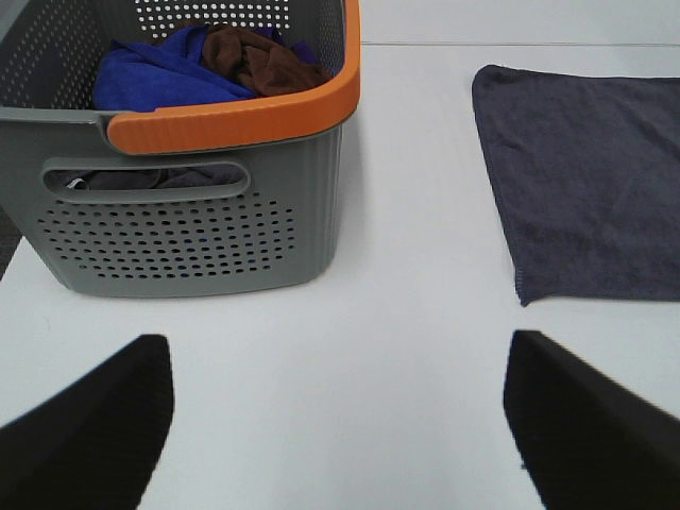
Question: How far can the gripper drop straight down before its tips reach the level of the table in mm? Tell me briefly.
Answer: The fingertips are 252 millimetres off the table.

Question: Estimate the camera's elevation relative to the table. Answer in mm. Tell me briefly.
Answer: The camera is 363 millimetres above the table.

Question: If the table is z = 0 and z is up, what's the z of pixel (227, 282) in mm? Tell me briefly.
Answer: Pixel (227, 282) is 23 millimetres above the table.

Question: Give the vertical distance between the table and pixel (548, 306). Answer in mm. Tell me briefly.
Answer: Relative to the table, the height of pixel (548, 306) is 0 millimetres.

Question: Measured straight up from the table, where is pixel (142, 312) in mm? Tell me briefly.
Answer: Relative to the table, the height of pixel (142, 312) is 0 millimetres.

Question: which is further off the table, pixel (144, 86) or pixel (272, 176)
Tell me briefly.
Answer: Of pixel (144, 86) and pixel (272, 176), pixel (272, 176) is higher.

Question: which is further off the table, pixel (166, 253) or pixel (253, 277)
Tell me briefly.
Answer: The one that's higher is pixel (166, 253).

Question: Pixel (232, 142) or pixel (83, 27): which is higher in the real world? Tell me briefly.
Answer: Of pixel (232, 142) and pixel (83, 27), pixel (232, 142) is higher.

